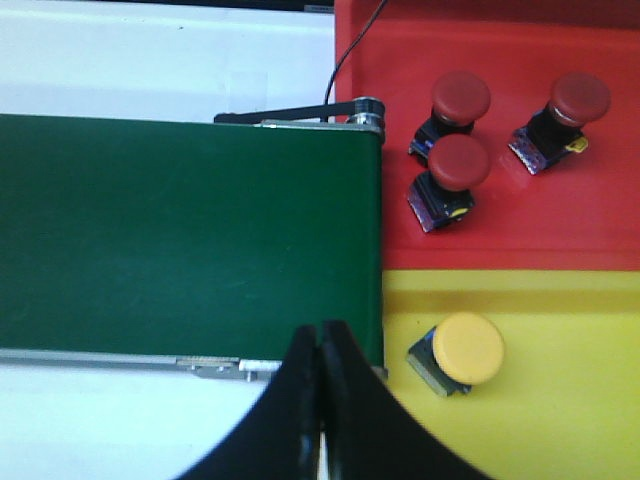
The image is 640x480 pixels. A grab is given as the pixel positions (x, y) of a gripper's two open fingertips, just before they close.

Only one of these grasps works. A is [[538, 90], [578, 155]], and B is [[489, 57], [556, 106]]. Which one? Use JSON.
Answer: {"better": "A", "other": "finger_hits_object"}

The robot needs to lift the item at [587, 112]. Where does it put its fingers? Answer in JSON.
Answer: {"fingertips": [[523, 97], [597, 146]]}

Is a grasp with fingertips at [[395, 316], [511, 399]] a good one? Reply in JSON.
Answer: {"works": true}

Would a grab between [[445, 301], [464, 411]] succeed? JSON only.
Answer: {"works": true}

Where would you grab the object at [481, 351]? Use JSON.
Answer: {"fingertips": [[429, 307], [481, 404]]}

